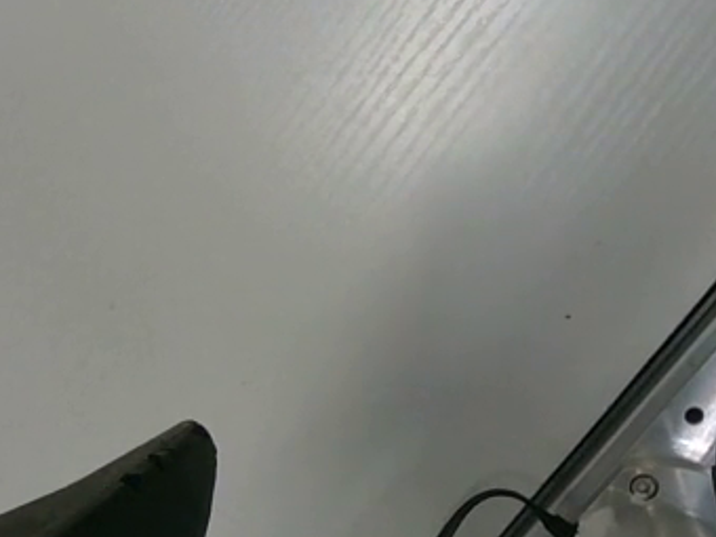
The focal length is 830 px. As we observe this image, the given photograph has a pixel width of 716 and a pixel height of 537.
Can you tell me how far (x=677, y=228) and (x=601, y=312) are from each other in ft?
0.131

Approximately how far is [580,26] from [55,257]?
204mm

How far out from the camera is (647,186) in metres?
0.278

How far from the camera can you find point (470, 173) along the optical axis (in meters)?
0.288

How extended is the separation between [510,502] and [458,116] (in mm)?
145

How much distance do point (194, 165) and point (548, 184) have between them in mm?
124

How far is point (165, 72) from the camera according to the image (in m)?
0.299

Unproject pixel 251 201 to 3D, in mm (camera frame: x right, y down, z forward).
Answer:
(-37, -23, 303)

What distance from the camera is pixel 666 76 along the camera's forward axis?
27.0 centimetres

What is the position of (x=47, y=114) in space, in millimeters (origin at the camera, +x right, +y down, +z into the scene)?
(-107, -53, 309)

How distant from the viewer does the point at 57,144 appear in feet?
1.018

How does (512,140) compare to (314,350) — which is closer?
(512,140)

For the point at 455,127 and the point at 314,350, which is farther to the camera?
the point at 314,350

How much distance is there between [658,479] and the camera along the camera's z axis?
27.3 centimetres

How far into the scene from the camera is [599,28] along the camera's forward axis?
0.271 m

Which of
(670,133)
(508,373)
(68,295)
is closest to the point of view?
(670,133)

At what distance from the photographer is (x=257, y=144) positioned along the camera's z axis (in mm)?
298

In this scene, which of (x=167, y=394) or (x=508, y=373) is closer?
(x=508, y=373)

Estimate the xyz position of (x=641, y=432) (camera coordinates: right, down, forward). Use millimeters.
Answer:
(103, 60, 288)

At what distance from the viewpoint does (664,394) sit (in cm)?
28.4

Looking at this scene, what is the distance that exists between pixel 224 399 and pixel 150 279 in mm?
52

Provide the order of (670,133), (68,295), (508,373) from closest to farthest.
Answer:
(670,133) → (508,373) → (68,295)

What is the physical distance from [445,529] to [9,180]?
20.5 cm
